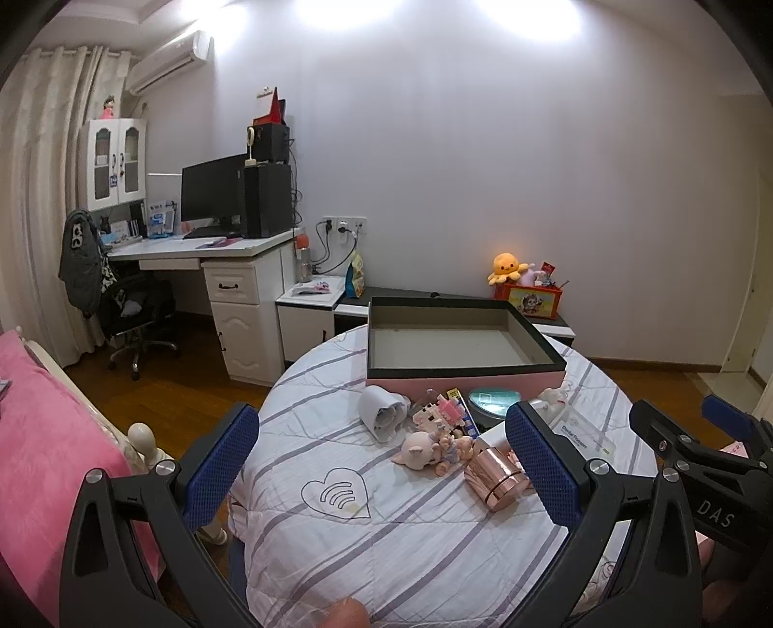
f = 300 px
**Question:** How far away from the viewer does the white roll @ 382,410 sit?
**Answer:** The white roll @ 382,410 sits about 0.331 m away.

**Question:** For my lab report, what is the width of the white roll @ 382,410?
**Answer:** Around 0.054 m, I'd say.

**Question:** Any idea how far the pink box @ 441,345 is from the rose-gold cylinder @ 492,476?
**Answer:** 0.293 m or so.

